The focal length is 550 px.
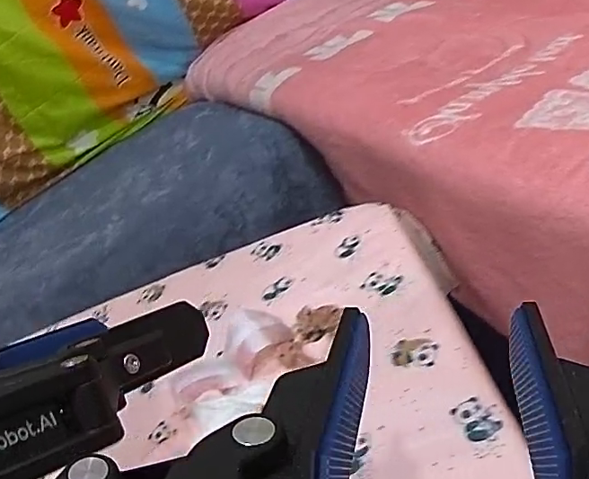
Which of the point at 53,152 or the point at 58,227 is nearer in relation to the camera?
the point at 58,227

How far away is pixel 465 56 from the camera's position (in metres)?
0.68

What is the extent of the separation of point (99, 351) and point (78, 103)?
3.189 ft

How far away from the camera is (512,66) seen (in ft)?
1.99

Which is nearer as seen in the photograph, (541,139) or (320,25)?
(541,139)

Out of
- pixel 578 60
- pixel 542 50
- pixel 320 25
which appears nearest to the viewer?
pixel 578 60

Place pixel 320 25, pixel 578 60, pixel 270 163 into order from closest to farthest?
pixel 578 60 < pixel 270 163 < pixel 320 25

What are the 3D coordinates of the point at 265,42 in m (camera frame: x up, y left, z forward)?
(0.373, 0.068, 1.030)

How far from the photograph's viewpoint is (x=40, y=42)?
0.91 metres

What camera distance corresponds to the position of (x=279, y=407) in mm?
98

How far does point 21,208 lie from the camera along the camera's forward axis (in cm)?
101.5

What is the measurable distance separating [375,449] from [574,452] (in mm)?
293

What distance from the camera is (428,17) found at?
83.0cm

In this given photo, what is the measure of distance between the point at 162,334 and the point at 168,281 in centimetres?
44.9

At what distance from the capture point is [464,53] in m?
0.69

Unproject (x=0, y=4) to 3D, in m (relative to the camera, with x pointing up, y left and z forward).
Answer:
(0.385, 0.551, 0.831)

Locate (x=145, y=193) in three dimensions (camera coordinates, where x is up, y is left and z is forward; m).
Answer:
(0.067, 0.238, 0.857)

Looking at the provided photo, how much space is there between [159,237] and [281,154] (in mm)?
223

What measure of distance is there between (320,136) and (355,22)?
324 mm

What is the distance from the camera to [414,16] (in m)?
0.85

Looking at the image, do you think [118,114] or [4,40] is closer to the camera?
[4,40]

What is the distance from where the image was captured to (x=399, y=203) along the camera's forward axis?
0.64m

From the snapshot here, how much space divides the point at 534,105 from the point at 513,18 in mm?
298
